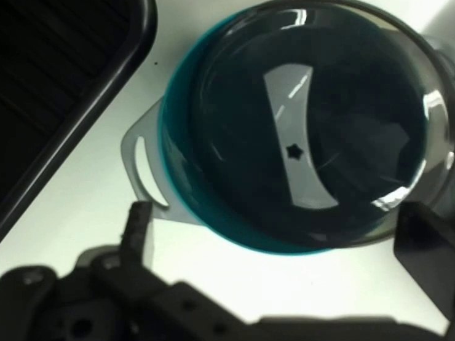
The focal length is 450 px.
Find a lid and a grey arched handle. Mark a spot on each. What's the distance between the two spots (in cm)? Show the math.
Lid: pixel (326, 117), depth ~ 17.6 cm
Grey arched handle: pixel (171, 212), depth ~ 21.5 cm
Offset in the image plane ~ 7.5 cm
Depth offset = 21.5 - 17.6 = 3.9 cm
Total distance = sqrt(offset in the image plane**2 + depth offset**2) = sqrt(7.5**2 + 3.9**2) = 8.5 cm
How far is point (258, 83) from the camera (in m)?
0.180
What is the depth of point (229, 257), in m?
0.312
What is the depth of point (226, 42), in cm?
18.0
